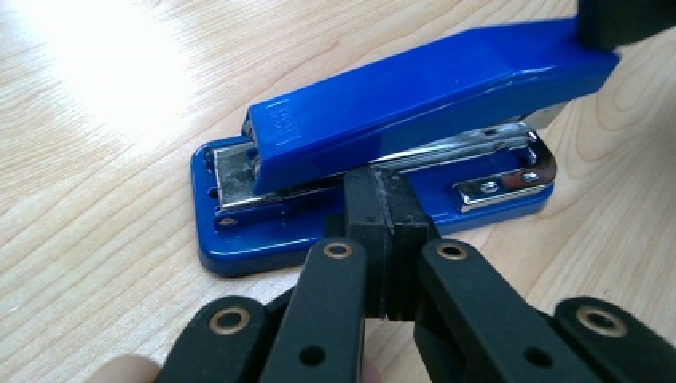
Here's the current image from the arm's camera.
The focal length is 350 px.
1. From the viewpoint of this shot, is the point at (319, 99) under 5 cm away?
no
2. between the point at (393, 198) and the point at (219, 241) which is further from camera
the point at (219, 241)
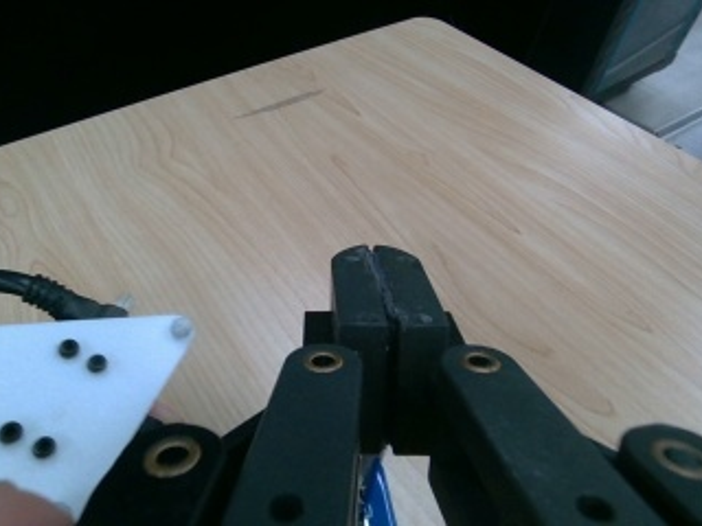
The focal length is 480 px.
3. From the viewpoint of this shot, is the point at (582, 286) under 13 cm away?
no
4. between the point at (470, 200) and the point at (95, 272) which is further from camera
the point at (470, 200)
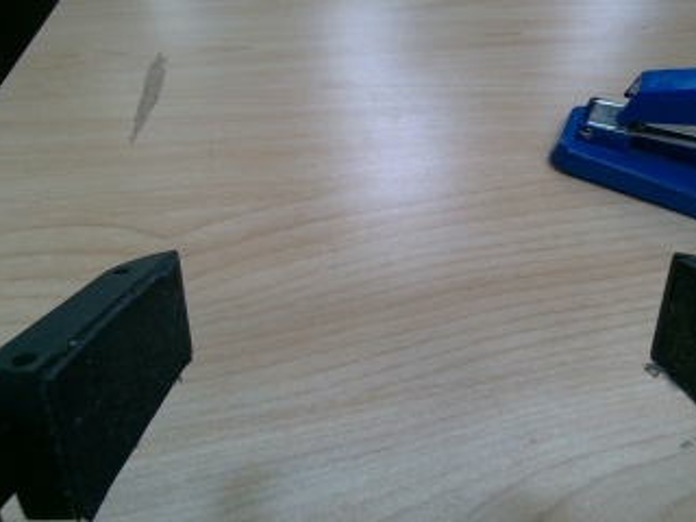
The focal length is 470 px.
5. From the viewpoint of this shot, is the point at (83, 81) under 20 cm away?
no
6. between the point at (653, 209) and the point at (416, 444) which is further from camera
the point at (653, 209)
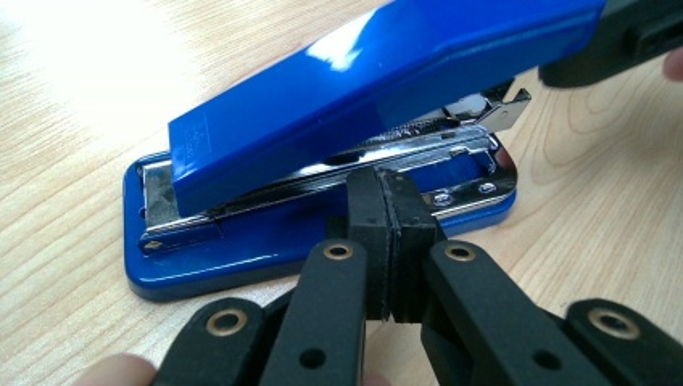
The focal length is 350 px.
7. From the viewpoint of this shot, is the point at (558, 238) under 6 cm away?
no
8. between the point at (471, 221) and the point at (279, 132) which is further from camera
the point at (471, 221)
